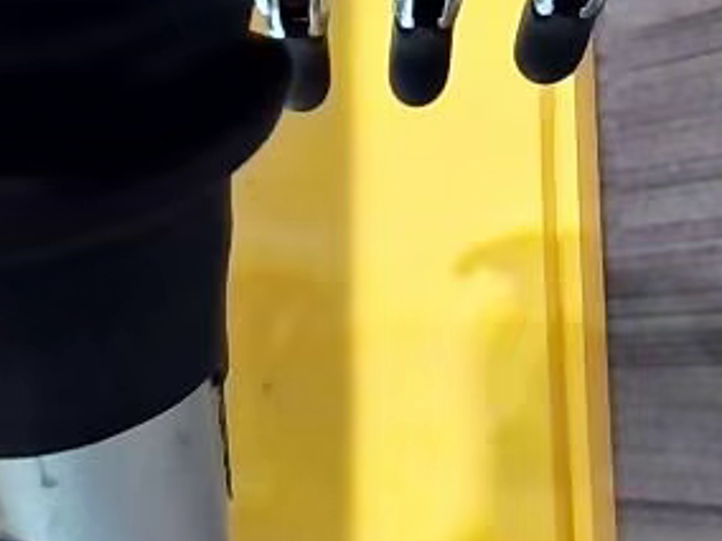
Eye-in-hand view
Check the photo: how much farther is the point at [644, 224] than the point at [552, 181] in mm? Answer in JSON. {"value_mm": 157}
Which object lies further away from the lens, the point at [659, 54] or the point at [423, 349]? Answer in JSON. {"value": "point at [659, 54]"}
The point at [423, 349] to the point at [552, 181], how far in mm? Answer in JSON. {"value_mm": 125}
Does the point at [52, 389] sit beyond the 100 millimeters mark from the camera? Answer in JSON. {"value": false}
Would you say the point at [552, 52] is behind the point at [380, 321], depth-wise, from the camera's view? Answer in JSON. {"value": false}
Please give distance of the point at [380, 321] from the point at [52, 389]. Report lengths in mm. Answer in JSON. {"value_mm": 430}
